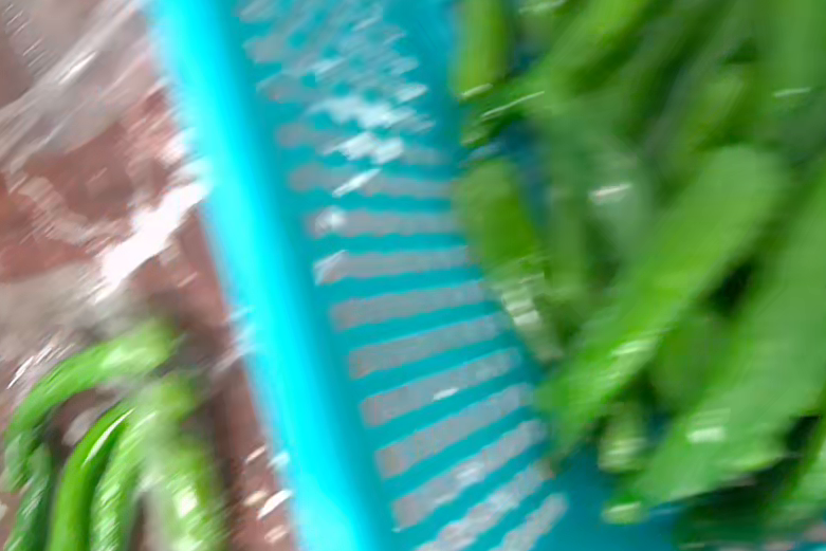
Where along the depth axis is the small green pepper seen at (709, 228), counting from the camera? It's 6.6 in away.
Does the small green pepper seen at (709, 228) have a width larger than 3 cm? No
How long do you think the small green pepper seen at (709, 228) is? That's around 3.4 in.
